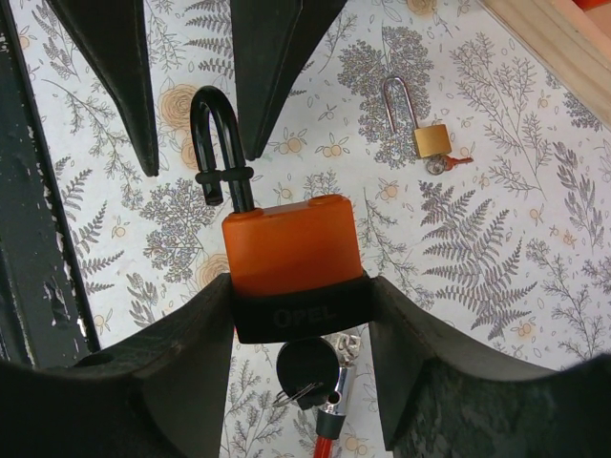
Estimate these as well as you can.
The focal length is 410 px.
Query: Which is at less depth: pixel 236,144 or pixel 562,93? Tell me briefly.
Result: Of pixel 236,144 and pixel 562,93, nearest the camera position is pixel 236,144.
Query: How far is pixel 481,77 from me, looking through this camera? Report lengths in cm. Roughly is fine. Tell me briefly.
Result: From the viewpoint of this photo, pixel 481,77 is 39 cm away.
Query: Which one's further back, pixel 348,76 or pixel 319,19? Tell me briefly.
Result: Of pixel 348,76 and pixel 319,19, the camera is farther from pixel 348,76.
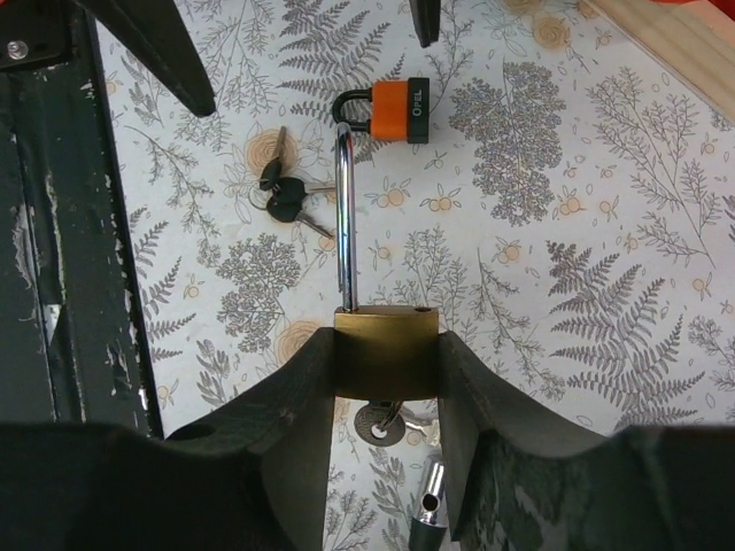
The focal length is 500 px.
Query: Which is at less depth: pixel 674,473 or pixel 358,30? Tell me briefly.
Result: Of pixel 674,473 and pixel 358,30, nearest the camera position is pixel 674,473.
Query: How far is pixel 224,257 from me, looking through this camera? Report lengths in cm. Roughly is fine. Tell me briefly.
Result: From the viewpoint of this photo, pixel 224,257 is 37 cm away.
Query: Which one's further back, pixel 372,310 or pixel 540,397? Tell me briefly.
Result: Of pixel 372,310 and pixel 540,397, the camera is farther from pixel 540,397.
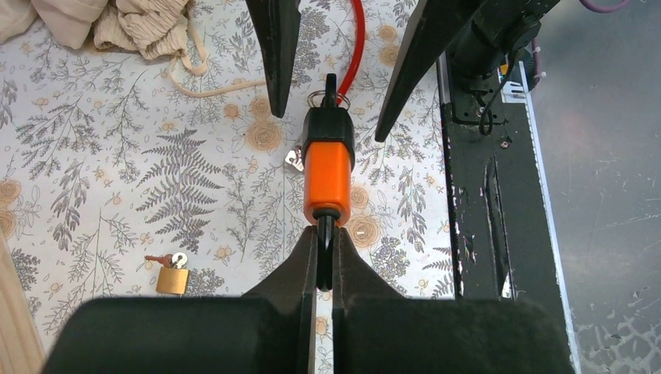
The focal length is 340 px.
Query: How far is pixel 453,82 from me, looking through this camera? Report lengths in cm. Roughly is fine. Tell me briefly.
Result: From the viewpoint of this photo, pixel 453,82 is 46 cm away.
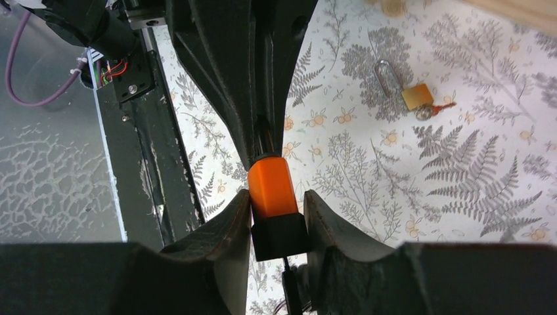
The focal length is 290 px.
Query: How far is pixel 412,105 from me, looking through this camera? Report lengths in cm. Roughly is fine. Tell me briefly.
Result: From the viewpoint of this photo, pixel 412,105 is 34 cm away.
